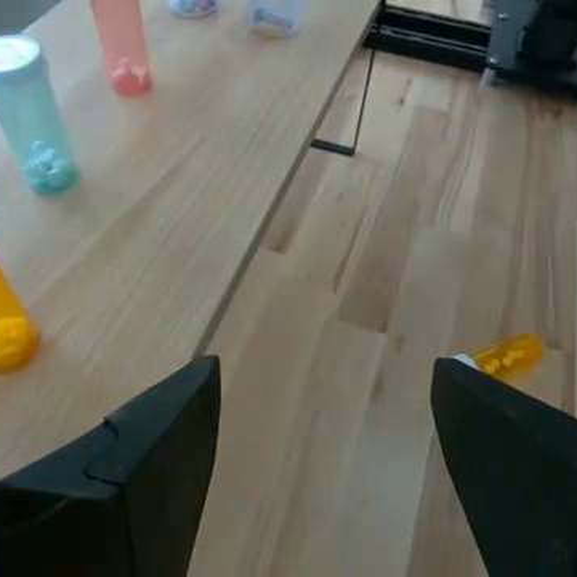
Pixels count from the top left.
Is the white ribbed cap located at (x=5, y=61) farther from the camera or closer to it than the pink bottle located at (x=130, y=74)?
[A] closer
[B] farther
A
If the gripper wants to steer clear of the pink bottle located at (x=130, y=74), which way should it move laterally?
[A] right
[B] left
A
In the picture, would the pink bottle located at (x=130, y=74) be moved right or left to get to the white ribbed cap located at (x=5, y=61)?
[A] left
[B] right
A
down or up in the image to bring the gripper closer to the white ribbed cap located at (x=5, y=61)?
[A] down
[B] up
B
